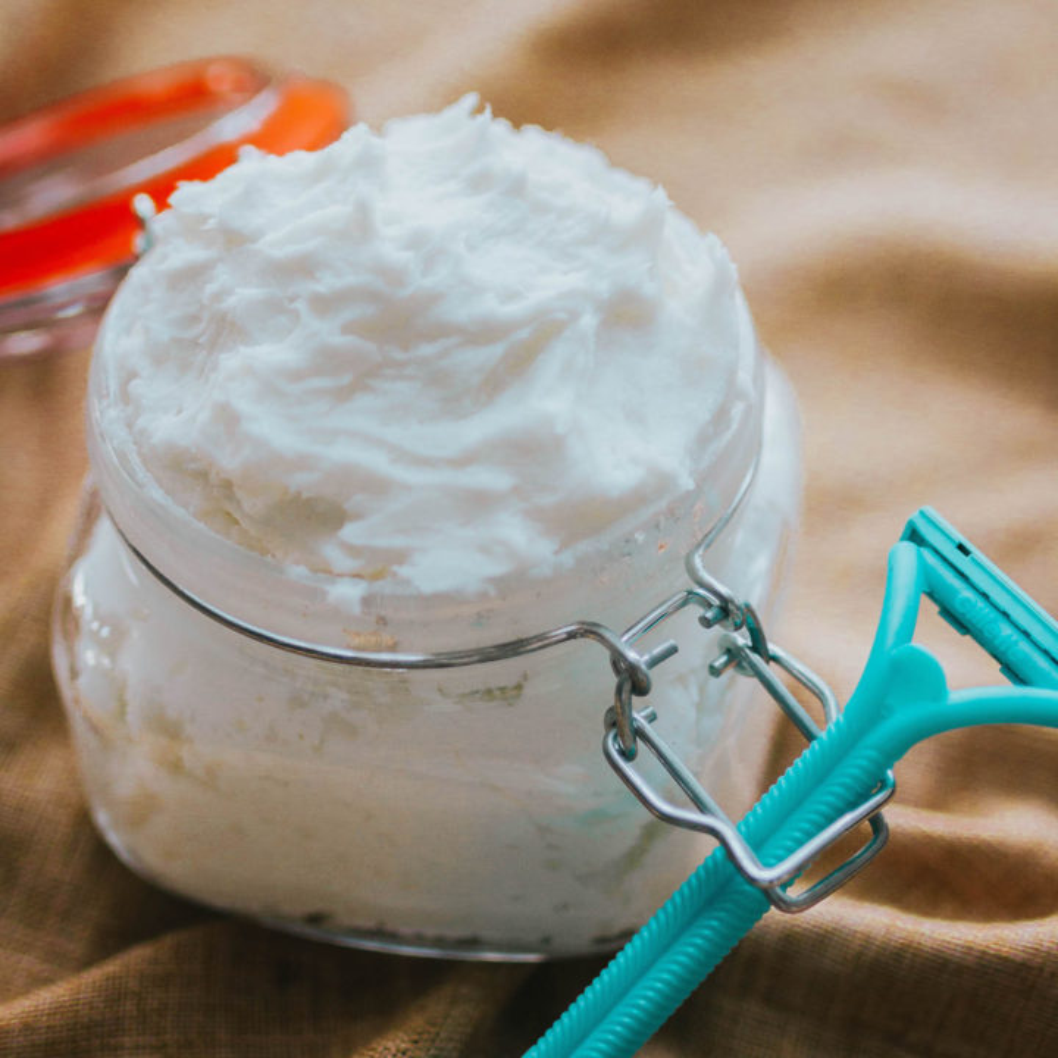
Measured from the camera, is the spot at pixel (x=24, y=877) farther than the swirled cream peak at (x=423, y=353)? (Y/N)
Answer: Y
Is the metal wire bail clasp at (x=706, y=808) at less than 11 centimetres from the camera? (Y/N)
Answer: N
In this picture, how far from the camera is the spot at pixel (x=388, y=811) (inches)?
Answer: 10.9 inches
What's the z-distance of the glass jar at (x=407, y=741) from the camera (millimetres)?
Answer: 269 millimetres
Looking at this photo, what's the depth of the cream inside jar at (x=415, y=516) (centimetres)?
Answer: 25.0 centimetres
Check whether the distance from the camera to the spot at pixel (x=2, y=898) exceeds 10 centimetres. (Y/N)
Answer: Y
